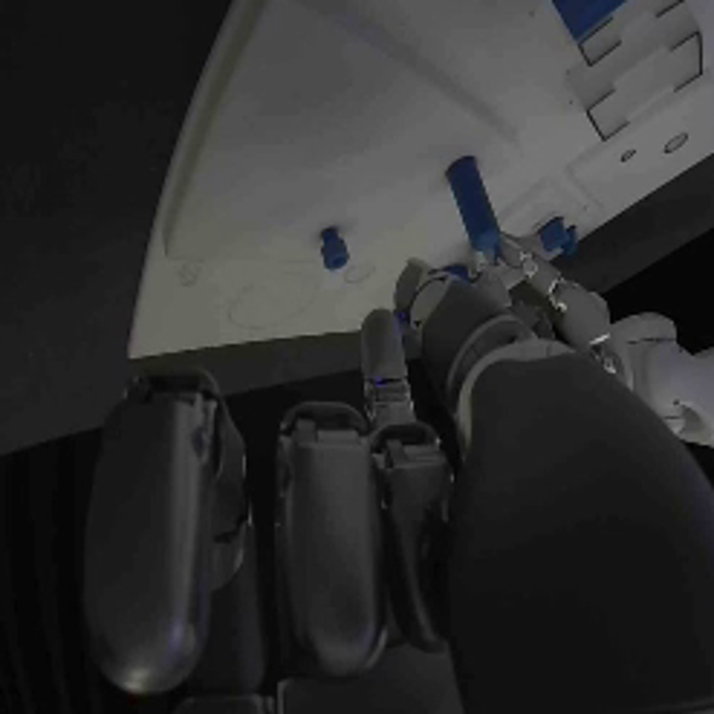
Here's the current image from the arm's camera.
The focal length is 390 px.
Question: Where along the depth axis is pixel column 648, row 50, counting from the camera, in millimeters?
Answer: It's roughly 125 mm from the lens.

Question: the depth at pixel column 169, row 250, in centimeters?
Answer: The camera is 16.1 cm from pixel column 169, row 250.

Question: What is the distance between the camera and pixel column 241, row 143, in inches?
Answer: About 5.1 in from the camera.

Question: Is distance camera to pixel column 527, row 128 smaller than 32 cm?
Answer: yes

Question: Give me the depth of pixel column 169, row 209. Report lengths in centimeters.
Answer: Pixel column 169, row 209 sits about 15.9 cm away.

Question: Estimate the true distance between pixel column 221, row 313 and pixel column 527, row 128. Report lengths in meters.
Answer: I'd say 0.205 m.

